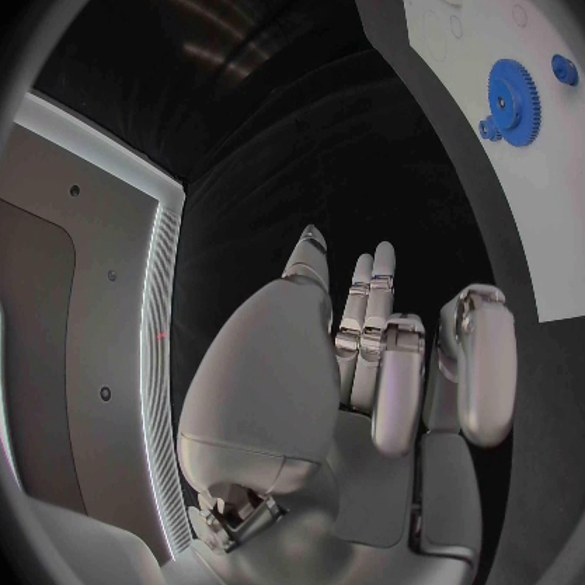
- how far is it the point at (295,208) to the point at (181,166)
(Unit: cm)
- About 141.2 cm apart.
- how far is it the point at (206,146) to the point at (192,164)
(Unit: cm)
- About 23.3 cm apart.
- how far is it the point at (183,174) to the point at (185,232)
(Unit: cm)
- About 52.4 cm apart.
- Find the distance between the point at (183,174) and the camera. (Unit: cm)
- About 151.6 cm.
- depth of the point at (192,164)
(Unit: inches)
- Around 56.9 in.
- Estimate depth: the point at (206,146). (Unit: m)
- Estimated at 1.311 m.
